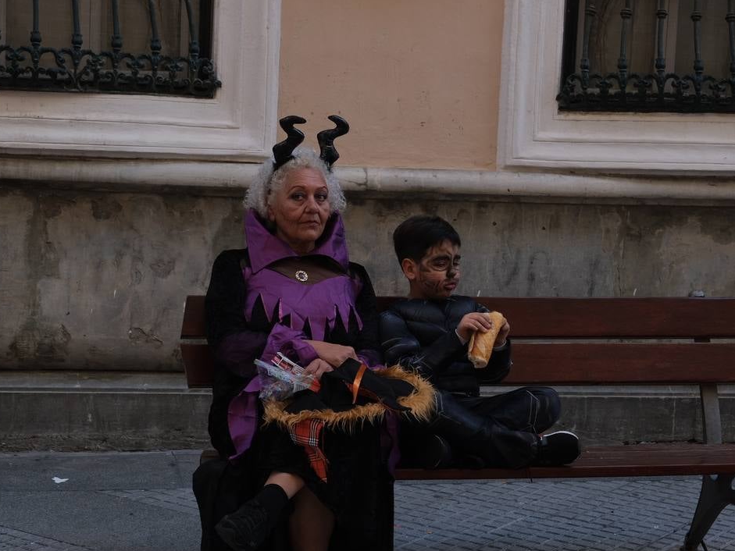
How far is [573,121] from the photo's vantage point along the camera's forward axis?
651 cm

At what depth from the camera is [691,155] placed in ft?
21.4

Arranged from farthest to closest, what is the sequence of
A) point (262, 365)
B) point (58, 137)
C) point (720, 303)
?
1. point (58, 137)
2. point (720, 303)
3. point (262, 365)

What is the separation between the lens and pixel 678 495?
5.60 m

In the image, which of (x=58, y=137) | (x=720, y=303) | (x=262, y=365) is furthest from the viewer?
(x=58, y=137)

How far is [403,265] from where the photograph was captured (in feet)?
14.1

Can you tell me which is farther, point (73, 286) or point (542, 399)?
point (73, 286)

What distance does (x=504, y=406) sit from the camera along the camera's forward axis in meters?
4.06

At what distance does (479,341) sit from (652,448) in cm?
88

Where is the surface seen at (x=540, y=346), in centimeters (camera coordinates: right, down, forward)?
(62, 25, 451)

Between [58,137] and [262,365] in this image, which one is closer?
[262,365]

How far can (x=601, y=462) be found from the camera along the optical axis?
4038 mm

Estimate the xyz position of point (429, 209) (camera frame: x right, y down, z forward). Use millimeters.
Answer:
(321, -339, 6453)

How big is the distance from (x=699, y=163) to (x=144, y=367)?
3.03 metres

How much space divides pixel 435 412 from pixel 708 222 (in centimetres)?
332

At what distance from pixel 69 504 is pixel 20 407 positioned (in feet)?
3.48

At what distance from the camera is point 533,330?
4.52 m

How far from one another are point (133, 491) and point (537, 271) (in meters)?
2.44

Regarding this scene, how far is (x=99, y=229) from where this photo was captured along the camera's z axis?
20.3 feet

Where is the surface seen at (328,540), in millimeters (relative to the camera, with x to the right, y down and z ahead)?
(-118, 801, 3764)

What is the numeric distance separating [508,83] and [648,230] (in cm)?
109

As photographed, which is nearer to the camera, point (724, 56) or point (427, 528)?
point (427, 528)

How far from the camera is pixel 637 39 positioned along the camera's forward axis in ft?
22.4
